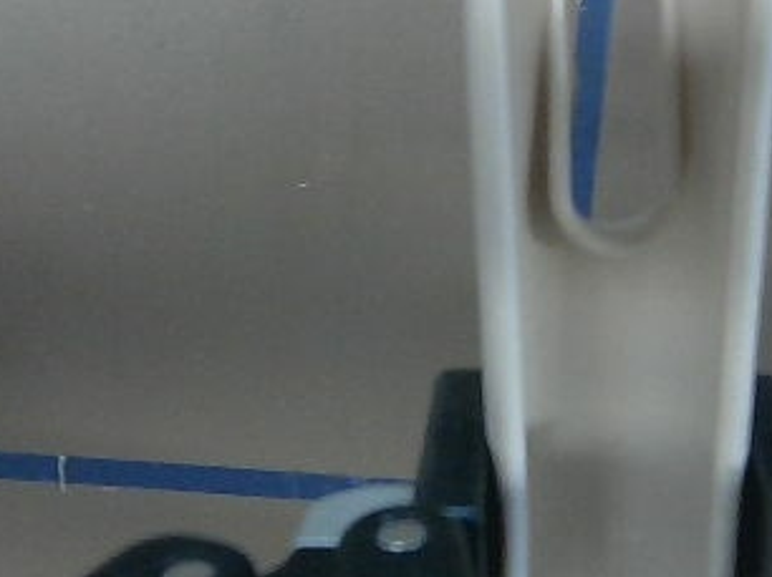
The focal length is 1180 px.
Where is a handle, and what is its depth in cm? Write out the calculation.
Position in the image: (621, 331)
Endpoints: (480, 277), (758, 285)
Size in pixels = sqrt((758 - 480)^2 + (285 - 277)^2) = 278 px
Actual size ≈ 3.3 cm
Depth = focal length * actual size / size in pixels = 1180 * 3.3 / 278 = 14.0 cm
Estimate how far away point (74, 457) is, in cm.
37.7
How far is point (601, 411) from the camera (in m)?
0.152
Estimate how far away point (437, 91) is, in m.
0.348
